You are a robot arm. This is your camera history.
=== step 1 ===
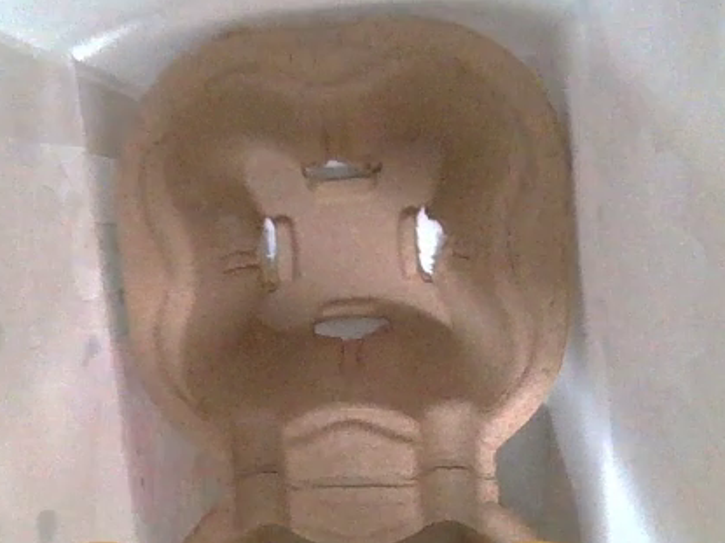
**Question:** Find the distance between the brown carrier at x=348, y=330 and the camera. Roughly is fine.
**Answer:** The depth of the brown carrier at x=348, y=330 is 8 inches.

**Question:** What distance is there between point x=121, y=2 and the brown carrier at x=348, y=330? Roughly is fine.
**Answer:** The distance separating point x=121, y=2 and the brown carrier at x=348, y=330 is roughly 4 inches.

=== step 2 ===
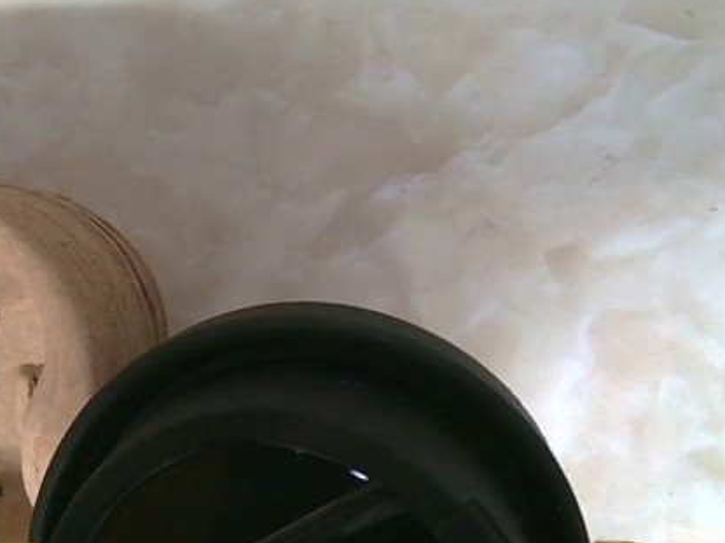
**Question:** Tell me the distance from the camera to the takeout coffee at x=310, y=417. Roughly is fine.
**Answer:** The takeout coffee at x=310, y=417 sits 3 inches from the camera.

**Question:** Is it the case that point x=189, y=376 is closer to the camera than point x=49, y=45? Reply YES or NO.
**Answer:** YES

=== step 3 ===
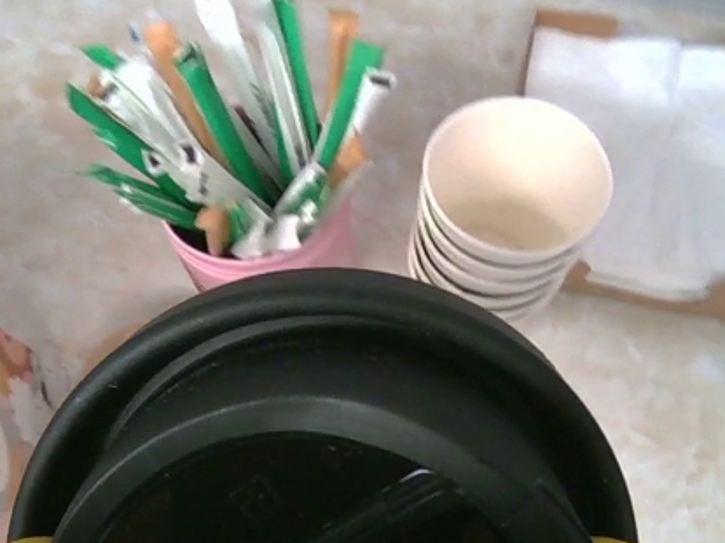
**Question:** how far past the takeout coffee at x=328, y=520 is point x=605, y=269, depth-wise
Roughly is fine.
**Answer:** How much farther point x=605, y=269 is than the takeout coffee at x=328, y=520 from the camera: 16 inches.

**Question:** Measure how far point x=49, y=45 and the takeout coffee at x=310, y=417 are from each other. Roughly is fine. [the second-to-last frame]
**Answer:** The real-world distance between point x=49, y=45 and the takeout coffee at x=310, y=417 is approximately 7 inches.

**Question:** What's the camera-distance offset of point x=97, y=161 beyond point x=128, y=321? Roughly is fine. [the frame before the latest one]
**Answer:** Point x=97, y=161 sits deeper in the scene than point x=128, y=321, by 2 inches.

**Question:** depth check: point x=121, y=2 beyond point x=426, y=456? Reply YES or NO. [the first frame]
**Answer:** NO

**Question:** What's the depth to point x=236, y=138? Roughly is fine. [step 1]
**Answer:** The range from the camera to point x=236, y=138 is 7 inches.

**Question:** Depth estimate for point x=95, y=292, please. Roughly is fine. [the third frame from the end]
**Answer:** Looking through the camera, point x=95, y=292 is about 6 inches away.

